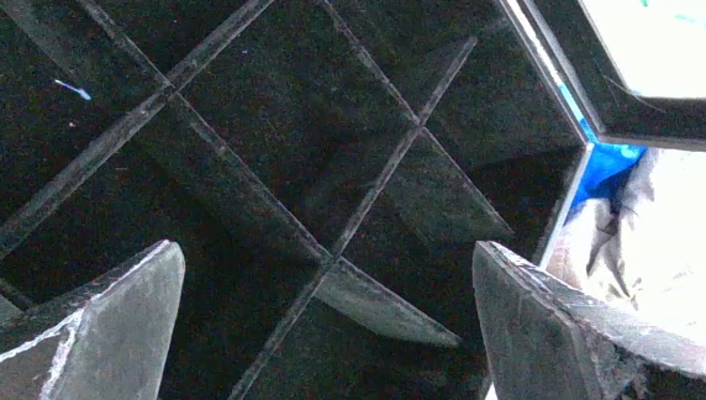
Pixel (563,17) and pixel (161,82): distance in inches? 8.0
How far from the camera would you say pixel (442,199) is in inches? 10.8
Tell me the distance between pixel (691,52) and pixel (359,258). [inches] 12.2
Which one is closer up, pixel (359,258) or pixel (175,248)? pixel (175,248)
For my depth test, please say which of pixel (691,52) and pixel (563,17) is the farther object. pixel (691,52)
